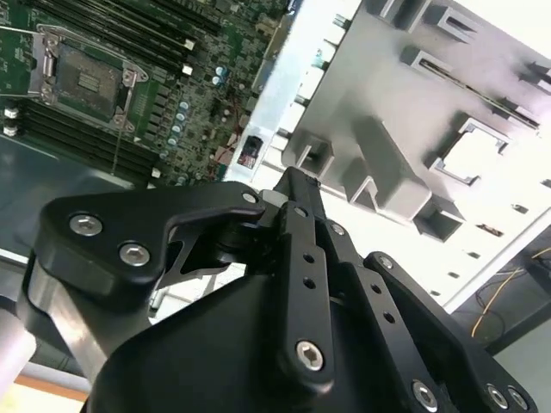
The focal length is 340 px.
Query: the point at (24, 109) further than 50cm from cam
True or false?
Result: False.
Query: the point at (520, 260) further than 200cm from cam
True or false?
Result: False.
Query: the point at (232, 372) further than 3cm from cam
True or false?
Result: True.
